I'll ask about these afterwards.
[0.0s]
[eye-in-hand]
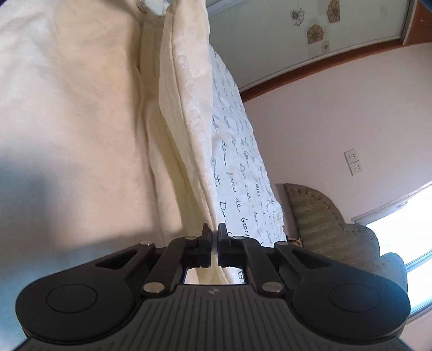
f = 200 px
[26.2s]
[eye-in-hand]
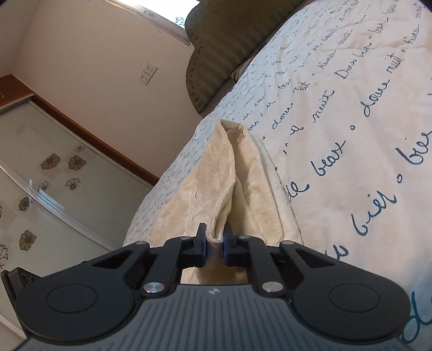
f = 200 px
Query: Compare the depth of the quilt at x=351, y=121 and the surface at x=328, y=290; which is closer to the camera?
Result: The surface at x=328, y=290.
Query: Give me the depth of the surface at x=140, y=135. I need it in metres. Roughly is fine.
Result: 1.68 m.
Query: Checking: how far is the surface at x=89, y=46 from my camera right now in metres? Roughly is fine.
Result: 1.20 m.
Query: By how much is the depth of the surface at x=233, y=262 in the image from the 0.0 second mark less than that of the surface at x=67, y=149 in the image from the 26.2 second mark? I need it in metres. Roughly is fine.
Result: 1.31 m.
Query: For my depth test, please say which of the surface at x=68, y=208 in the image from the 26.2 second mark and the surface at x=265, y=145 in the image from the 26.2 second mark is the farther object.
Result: The surface at x=68, y=208 in the image from the 26.2 second mark.
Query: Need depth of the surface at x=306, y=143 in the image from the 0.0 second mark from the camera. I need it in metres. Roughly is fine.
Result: 1.35 m.
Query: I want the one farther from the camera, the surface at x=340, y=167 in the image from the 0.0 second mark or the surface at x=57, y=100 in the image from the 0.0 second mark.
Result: The surface at x=340, y=167 in the image from the 0.0 second mark.
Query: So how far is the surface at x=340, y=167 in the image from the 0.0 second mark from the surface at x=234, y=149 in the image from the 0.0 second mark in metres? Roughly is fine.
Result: 1.17 m.
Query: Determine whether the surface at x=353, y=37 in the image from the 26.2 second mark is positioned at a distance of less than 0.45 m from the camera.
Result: Yes.
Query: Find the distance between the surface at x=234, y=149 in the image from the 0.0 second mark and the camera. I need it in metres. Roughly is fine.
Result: 0.42 m.
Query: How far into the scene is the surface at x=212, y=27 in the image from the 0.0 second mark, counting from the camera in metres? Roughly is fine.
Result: 0.86 m.
